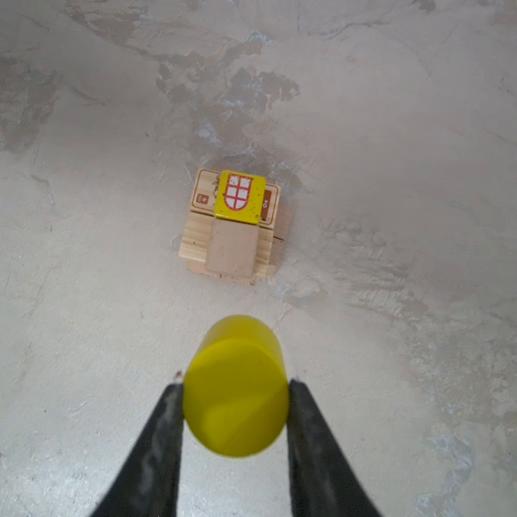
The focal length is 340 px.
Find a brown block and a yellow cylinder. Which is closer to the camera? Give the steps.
Brown block: pixel (232, 250), depth ~ 20.6 cm
Yellow cylinder: pixel (235, 379), depth ~ 9.3 cm
Comparison: 9.3 < 20.6
Closer to the camera: yellow cylinder
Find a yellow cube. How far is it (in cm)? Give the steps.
Position in the image: (238, 204)
Endpoints: (235, 221), (244, 173)
Span in the image = sqrt((244 - 235)**2 + (221 - 173)**2) = 49 px
True span ~ 2.9 cm
Depth = focal length * true span / span in the image = 340 * 2.9 / 49 = 20.1 cm
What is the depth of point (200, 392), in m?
0.094
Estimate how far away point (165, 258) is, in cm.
26.7
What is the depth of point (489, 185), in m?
0.279
